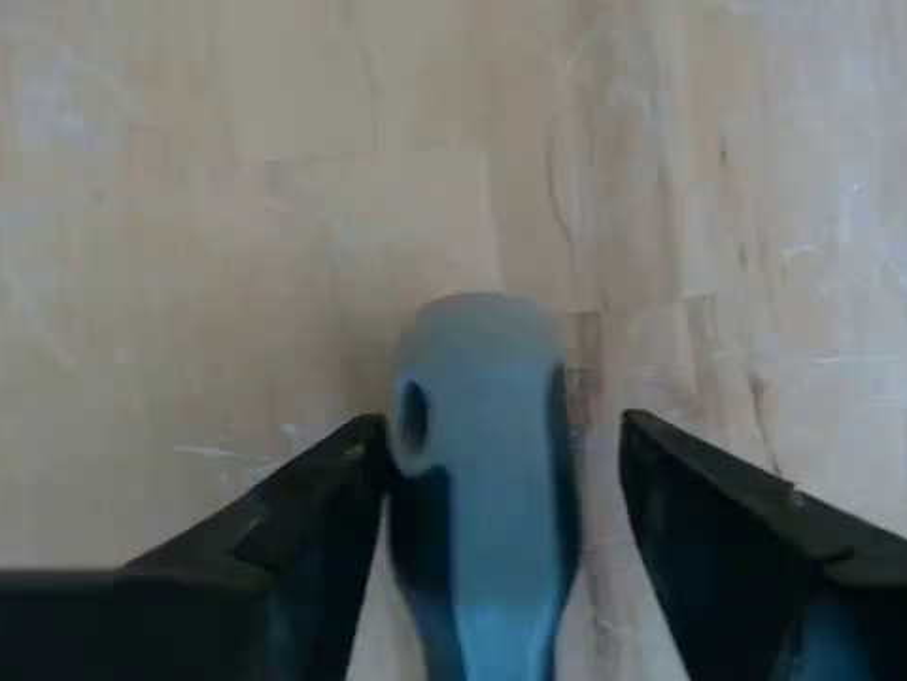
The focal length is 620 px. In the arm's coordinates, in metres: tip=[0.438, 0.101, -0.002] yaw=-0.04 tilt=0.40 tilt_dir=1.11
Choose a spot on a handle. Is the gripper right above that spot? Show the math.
Handle: pixel (480, 471)
Spot straight below the gripper: (502, 440)
Error right in the picture ≈ -0.008 m
Error up in the picture ≈ -0.002 m
Picture right, in the arm's axes = (cos(yaw), sin(yaw)) = (cos(-0.04), sin(-0.04)) = (0.999, -0.040)
Picture up, in the arm's axes = (-sin(yaw), cos(yaw)) = (0.040, 0.999)
Move = error right × picture right + error up × picture up = -0.008 × (0.999, -0.040) + (-0.002) × (0.040, 0.999) = (-0.008, -0.002) m
Goal = tip + move = (0.438, 0.101) + (-0.008, -0.002) = (0.430, 0.099) m
Distance to move = √((-0.008)² + (-0.002)²) = 0.008 m
Lined up (within 0.02 m)? 0.008 < 0.02, so yes
